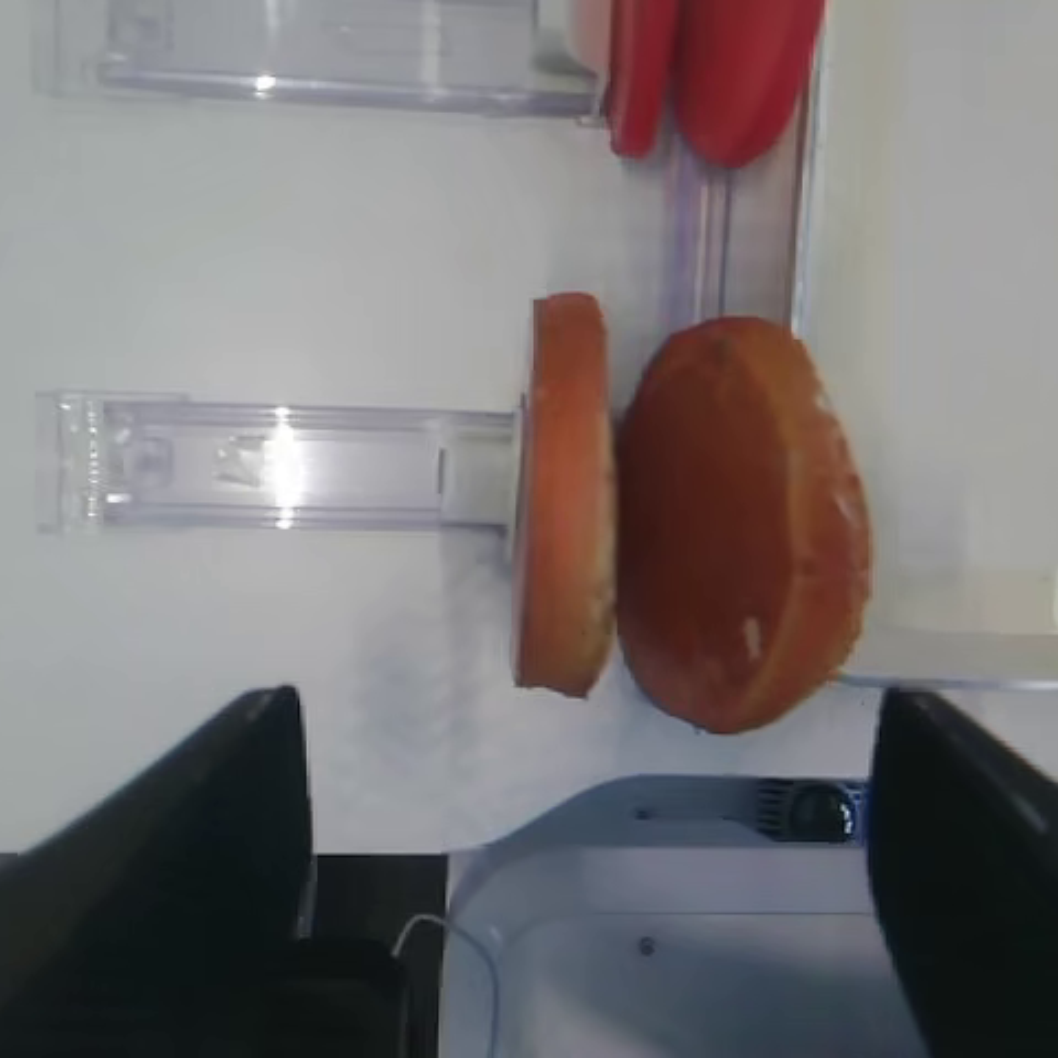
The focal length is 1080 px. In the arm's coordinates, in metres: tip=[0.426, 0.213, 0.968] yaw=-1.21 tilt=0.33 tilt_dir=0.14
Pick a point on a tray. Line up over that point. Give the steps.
Tray: at (1039, 292)
Spot straight below the gripper: (551, 603)
Offset right in the image: about 0.146 m
Offset up in the image: about 0.072 m
Image right, in the arm's axes = (cos(yaw), sin(yaw)) = (cos(-1.21), sin(-1.21)) = (0.353, -0.936)
Image up, in the arm's axes = (-sin(yaw), cos(yaw)) = (0.936, 0.353)
Move = offset right * image right + offset up * image up = 0.146 * (0.353, -0.936) + 0.072 * (0.936, 0.353) = (0.119, -0.111) m
Goal = tip + move = (0.426, 0.213) + (0.119, -0.111) = (0.545, 0.102) m
Distance to move = sqrt(0.119^2 + (-0.111)^2) = 0.163 m
Lined up before the move (within 0.02 m)? 0.163 >= 0.02, so no
